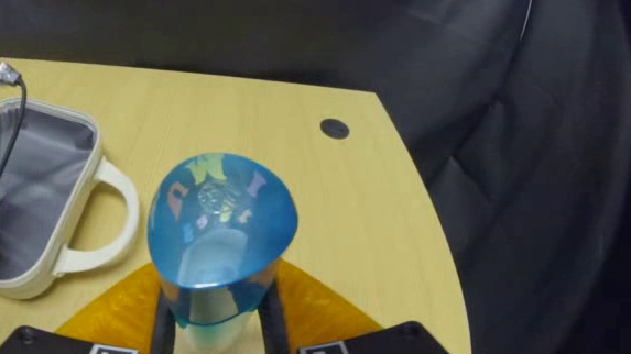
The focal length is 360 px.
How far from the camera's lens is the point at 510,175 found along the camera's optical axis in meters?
0.97

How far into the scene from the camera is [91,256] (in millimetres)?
318

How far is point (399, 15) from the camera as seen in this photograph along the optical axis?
68.7 cm

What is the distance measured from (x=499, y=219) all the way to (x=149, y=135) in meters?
1.02

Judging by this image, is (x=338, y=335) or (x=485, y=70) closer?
(x=338, y=335)

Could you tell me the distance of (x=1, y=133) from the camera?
34.8 centimetres

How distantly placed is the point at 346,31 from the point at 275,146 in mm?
333

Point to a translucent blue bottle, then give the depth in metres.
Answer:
(220, 228), 0.084 metres

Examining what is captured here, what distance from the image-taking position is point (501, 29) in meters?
0.77

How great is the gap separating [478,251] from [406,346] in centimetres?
117.1

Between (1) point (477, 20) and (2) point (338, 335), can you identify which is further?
(1) point (477, 20)

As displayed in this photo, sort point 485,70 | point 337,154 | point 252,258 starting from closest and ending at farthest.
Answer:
point 252,258, point 337,154, point 485,70

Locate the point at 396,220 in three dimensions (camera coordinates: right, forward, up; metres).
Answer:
(0.124, 0.528, -0.074)

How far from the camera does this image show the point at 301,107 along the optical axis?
0.67 metres

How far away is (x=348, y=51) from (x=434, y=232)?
45.6cm

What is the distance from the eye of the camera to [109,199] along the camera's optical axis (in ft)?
1.34

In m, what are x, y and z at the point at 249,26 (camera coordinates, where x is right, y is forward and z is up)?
(-0.116, 0.639, 0.331)

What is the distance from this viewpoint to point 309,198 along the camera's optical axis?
20.11 inches
